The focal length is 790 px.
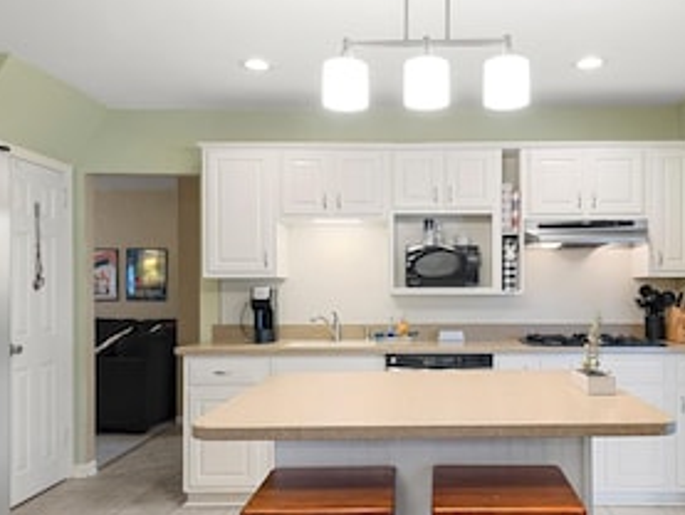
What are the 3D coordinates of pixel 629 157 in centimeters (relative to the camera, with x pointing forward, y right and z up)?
(472, 177, 61)

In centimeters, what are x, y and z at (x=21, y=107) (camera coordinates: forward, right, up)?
(458, -174, 81)

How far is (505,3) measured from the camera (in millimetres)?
3278

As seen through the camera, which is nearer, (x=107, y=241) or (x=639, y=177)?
(x=639, y=177)

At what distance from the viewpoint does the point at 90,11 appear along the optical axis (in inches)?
141

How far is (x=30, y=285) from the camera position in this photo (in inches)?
192

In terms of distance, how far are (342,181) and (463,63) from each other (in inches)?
45.8

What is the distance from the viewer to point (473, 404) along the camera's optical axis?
2151 mm

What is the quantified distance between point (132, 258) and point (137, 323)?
0.86 meters

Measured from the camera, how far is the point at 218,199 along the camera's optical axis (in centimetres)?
499

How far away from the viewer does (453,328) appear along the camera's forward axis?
5.13 m

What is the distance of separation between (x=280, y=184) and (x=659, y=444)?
273 centimetres

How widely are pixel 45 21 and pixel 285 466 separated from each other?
8.18 feet

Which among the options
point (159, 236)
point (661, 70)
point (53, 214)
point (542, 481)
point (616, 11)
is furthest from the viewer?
point (159, 236)

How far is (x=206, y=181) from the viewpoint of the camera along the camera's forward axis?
499cm

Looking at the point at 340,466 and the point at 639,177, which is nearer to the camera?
the point at 340,466

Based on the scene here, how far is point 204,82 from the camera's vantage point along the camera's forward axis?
15.4ft

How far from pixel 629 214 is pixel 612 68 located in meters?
0.97

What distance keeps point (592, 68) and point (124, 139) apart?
303 centimetres

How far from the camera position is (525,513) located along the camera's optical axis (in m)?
1.77

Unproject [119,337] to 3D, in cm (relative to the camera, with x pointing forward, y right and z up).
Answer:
(726, -196, -73)

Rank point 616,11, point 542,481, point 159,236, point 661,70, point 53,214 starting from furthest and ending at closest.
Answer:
point 159,236 → point 53,214 → point 661,70 → point 616,11 → point 542,481

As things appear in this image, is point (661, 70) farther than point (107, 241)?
No
